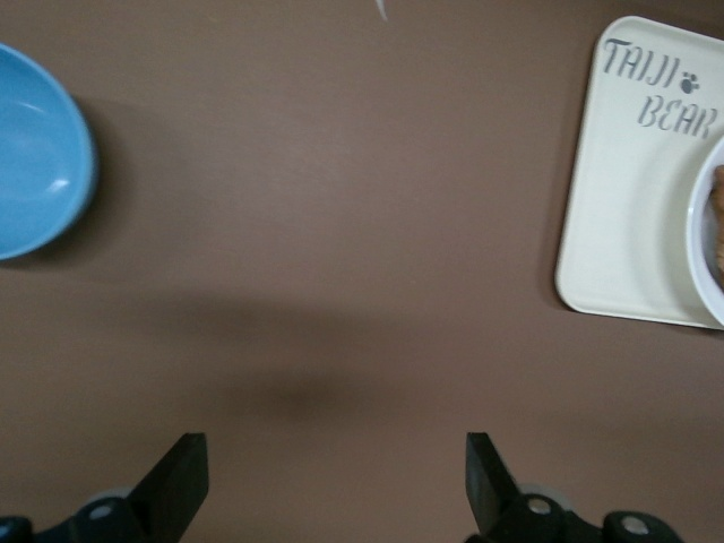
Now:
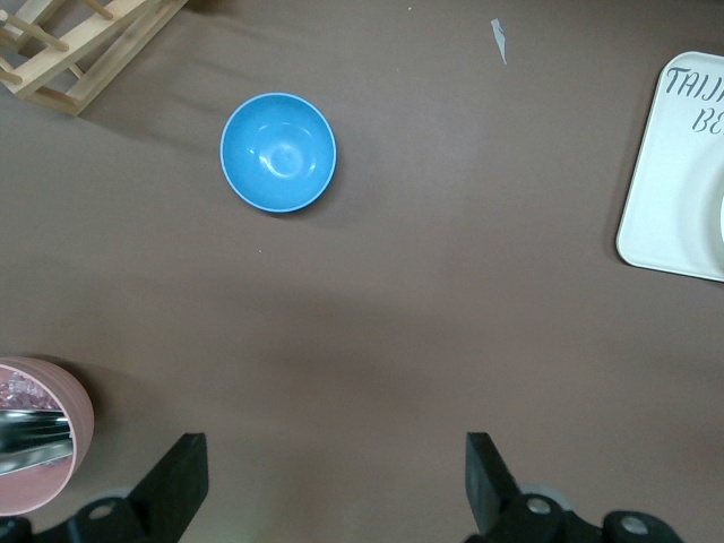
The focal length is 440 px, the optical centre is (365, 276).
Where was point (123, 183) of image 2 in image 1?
out of view
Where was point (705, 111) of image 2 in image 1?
[652, 99]
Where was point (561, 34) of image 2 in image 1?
out of view
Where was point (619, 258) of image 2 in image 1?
[559, 302]
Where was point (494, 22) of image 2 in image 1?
out of view
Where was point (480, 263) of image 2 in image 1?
[366, 323]
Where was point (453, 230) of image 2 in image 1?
[320, 275]
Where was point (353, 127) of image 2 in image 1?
[142, 111]
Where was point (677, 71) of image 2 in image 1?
[615, 44]
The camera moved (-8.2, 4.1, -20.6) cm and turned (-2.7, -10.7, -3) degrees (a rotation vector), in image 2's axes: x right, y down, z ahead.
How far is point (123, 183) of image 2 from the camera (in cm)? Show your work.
Same point in image 1: out of view, so can't triangulate
Depth: about 56.1 cm
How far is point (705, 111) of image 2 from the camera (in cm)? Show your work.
Same point in image 1: (652, 99)
Lens distortion: small
Corrected for the turn = (652, 99) rotated by (2.7, 10.7, 3) degrees = (808, 63)
Shift in x = 808 - 705 = 103 px
Pixels from centre = 808 - 365 = 443 px
Depth = (focal length * move right - pixels from centre * move ahead) / shift = (440 * (-8.2) - 443 * (-20.6)) / 103 = (-3608 - (-9125.8)) / 103 = 5517.8 / 103 = 53.6 cm
